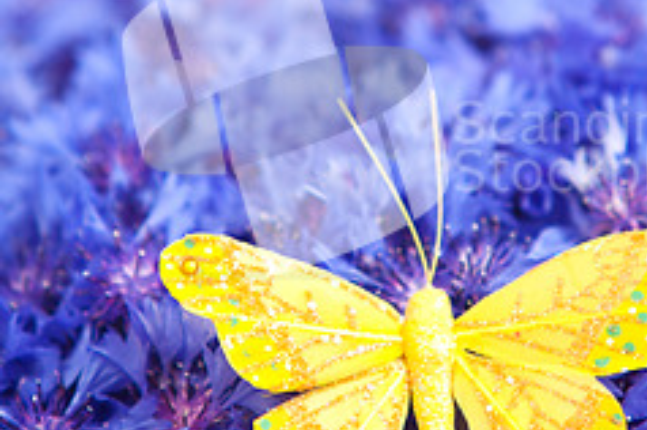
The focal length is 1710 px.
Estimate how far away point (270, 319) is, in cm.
24.5
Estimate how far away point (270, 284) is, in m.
0.248
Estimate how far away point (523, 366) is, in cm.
24.8
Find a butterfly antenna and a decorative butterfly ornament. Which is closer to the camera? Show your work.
Butterfly antenna: at (439, 178), depth ~ 28.0 cm
Decorative butterfly ornament: at (439, 374), depth ~ 24.4 cm
Comparison: 24.4 < 28.0
Closer to the camera: decorative butterfly ornament
